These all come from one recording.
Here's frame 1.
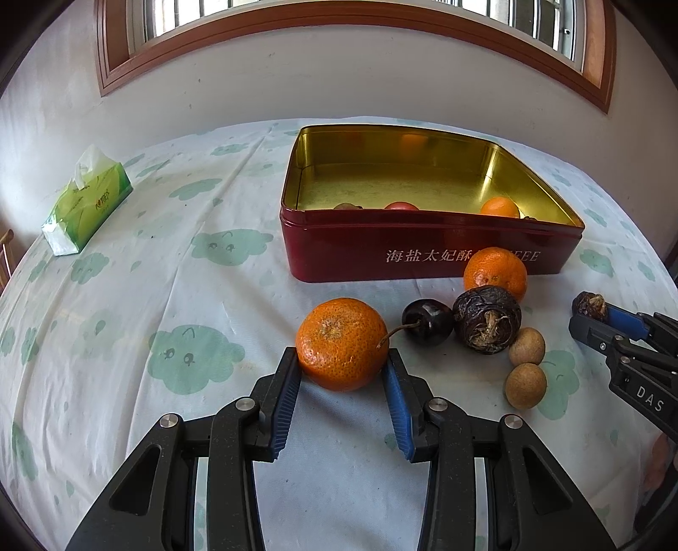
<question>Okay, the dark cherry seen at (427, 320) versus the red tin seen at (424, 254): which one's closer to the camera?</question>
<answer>dark cherry</answer>
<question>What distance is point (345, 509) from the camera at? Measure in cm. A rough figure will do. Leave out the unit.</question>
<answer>8</answer>
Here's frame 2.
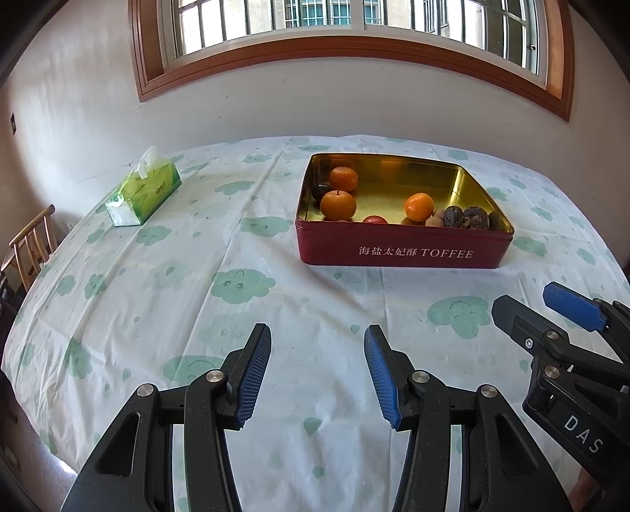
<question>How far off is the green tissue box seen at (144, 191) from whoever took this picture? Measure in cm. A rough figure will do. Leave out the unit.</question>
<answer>32</answer>
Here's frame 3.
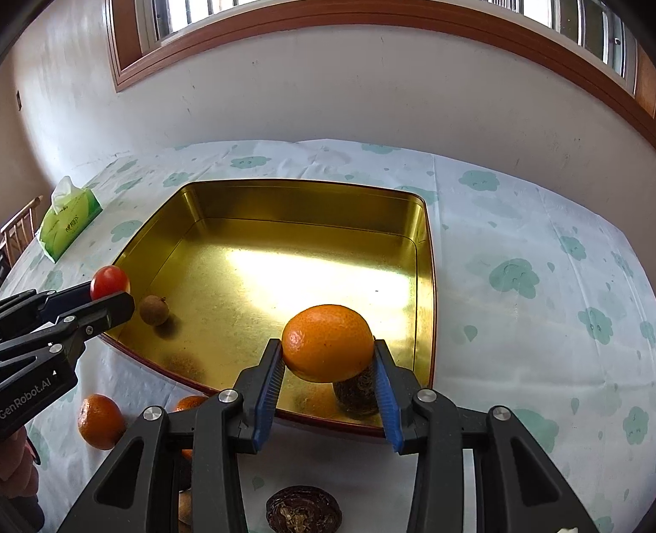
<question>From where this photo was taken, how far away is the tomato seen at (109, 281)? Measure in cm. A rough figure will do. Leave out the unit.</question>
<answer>12</answer>
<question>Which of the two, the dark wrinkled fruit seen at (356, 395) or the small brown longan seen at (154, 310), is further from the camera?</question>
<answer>small brown longan</answer>
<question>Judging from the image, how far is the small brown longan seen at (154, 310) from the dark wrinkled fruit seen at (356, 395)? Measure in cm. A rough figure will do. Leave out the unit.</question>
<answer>16</answer>
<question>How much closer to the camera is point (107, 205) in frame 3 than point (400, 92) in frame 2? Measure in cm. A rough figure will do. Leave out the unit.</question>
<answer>17</answer>
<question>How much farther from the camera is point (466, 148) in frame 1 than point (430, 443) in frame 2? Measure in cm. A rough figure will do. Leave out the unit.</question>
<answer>21</answer>
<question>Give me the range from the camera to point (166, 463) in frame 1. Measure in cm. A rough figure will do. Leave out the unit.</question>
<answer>5</answer>
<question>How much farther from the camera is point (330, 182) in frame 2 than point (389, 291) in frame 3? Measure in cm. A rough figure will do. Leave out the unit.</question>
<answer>14</answer>
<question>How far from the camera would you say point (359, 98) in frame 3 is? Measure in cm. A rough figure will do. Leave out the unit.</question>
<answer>43</answer>
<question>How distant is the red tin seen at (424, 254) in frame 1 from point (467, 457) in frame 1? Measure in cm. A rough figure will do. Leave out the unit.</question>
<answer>12</answer>
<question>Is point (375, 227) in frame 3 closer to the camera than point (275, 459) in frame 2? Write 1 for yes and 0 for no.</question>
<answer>0</answer>
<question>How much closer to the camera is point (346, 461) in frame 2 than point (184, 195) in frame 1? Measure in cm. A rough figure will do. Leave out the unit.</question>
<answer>13</answer>
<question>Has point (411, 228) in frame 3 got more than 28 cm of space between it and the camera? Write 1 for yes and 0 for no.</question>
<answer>0</answer>
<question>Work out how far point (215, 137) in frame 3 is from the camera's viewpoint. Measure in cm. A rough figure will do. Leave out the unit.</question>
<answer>58</answer>
